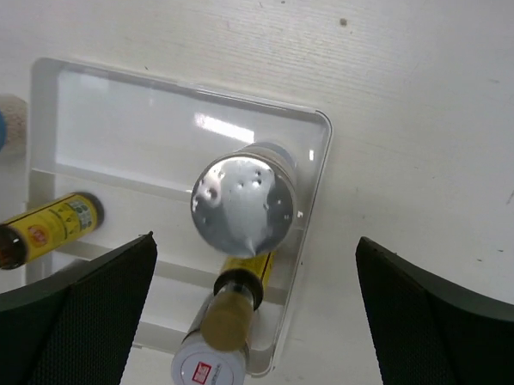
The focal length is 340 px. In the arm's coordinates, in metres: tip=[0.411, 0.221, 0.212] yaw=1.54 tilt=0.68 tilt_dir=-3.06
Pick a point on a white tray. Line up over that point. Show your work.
White tray: pixel (130, 139)
Where the gripper would land: (262, 223)
Error right in the picture ≈ -0.148 m
Error up in the picture ≈ 0.038 m
Picture right, in the arm's axes = (cos(yaw), sin(yaw)) = (cos(1.54), sin(1.54)) = (0.031, 1.000)
Picture up, in the arm's axes = (-sin(yaw), cos(yaw)) = (-1.000, 0.031)
Move = error right × picture right + error up × picture up = -0.148 × (0.031, 1.000) + 0.038 × (-1.000, 0.031) = (-0.043, -0.147) m
Goal = tip + move = (0.411, 0.221) + (-0.043, -0.147) = (0.368, 0.074) m
Distance to move = √((-0.043)² + (-0.147)²) = 0.153 m
Lined up to begin with (within 0.02 m)? 0.153 ≥ 0.02, so no
